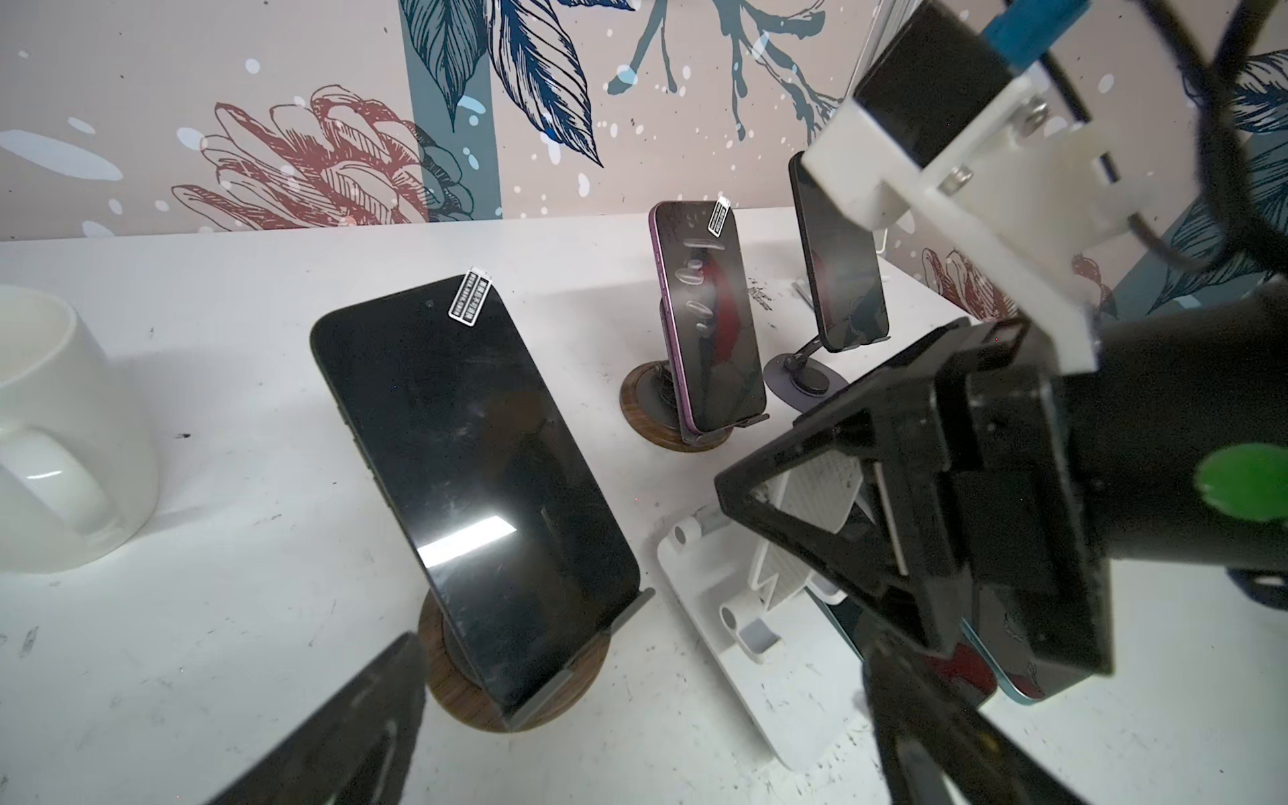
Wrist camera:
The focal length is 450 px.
Which side of the purple phone seen at (708,325), right or left in the camera view, faces away from the dark phone seen at (463,437)?
right

If the camera focused exactly on the purple phone seen at (708,325), would the dark phone seen at (463,437) be blurred because it lies in front of the focus or behind the focus?
in front of the focus

Suppose a gust pushed the purple phone seen at (708,325) leftward in the camera's view. Would that bring it nearer to the dark phone seen at (463,437) side to side?
yes

If the dark phone seen at (463,437) and the purple phone seen at (708,325) were lined up directly in front of the lens without changing how far each is from it, which would be at least partly hidden, the dark phone seen at (463,437) or the purple phone seen at (708,325)?
the purple phone

